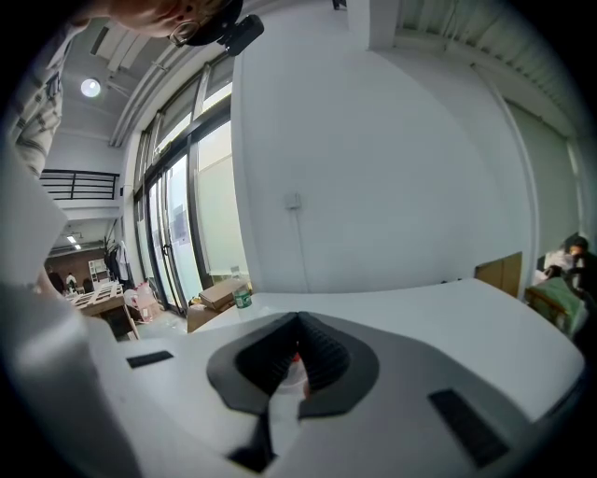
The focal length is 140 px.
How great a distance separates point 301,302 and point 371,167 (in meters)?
0.734

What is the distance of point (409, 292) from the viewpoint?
18.82 inches

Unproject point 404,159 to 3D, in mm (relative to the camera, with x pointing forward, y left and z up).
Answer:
(555, -527, 407)

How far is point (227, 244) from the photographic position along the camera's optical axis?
1285mm

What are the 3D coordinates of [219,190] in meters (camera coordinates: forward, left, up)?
(1.252, 0.792, 0.488)

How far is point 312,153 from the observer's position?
0.684m

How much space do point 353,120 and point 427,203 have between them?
58.1cm

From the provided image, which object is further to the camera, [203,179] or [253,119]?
[203,179]

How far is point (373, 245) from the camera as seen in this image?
0.648 m

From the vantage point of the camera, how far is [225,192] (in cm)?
123.3

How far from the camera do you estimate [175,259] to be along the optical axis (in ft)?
5.217

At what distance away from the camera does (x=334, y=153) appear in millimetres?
653

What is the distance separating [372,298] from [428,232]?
440mm

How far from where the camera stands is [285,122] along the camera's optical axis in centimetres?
70.2

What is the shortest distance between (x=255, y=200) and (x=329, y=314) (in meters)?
0.718

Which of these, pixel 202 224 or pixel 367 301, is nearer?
pixel 367 301

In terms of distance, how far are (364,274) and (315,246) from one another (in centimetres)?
28.8

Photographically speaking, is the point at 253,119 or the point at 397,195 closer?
the point at 397,195

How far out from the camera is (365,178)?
24.66 inches

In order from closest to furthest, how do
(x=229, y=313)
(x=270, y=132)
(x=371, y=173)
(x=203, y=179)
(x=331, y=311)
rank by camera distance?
(x=331, y=311) → (x=229, y=313) → (x=371, y=173) → (x=270, y=132) → (x=203, y=179)

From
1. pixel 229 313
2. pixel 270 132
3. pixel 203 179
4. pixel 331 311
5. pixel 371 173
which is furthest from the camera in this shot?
pixel 203 179

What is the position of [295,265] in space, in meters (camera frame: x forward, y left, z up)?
(0.782, 0.023, -0.143)

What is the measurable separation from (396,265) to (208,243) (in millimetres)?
1653
